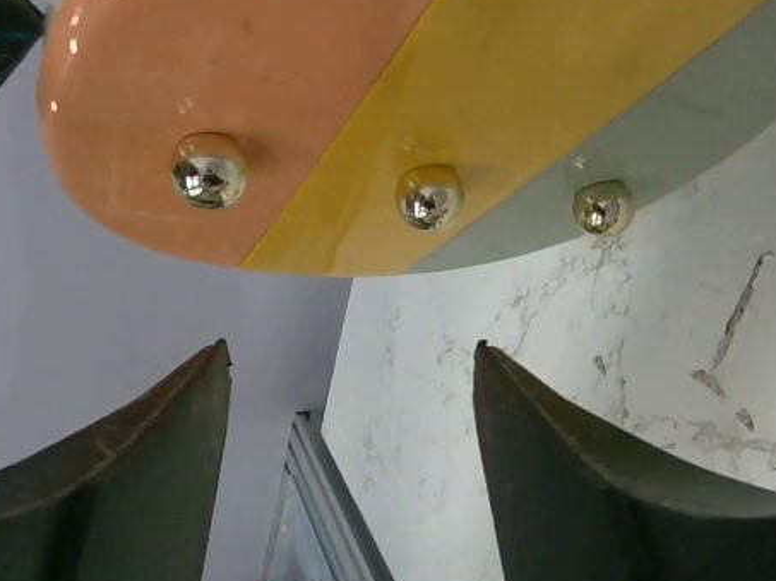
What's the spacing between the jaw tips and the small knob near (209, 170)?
about 0.072 m
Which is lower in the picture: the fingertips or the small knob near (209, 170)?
the fingertips
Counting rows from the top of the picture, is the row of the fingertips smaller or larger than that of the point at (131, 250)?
larger
